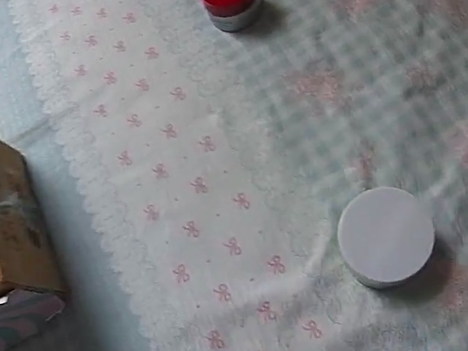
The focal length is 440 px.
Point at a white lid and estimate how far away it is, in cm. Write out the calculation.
Pixel: (384, 227)
Endpoints: (343, 257), (430, 213)
Size in pixels = √((430 − 343)² + (257 − 213)²) = 97 px
Physical size ≈ 7.0 cm
Depth = focal length × physical size ÷ size in pixels = 440 × 7.0 ÷ 97 = 31.8 cm
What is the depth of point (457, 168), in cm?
33.9
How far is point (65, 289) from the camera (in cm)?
35.9
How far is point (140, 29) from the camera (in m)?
0.402
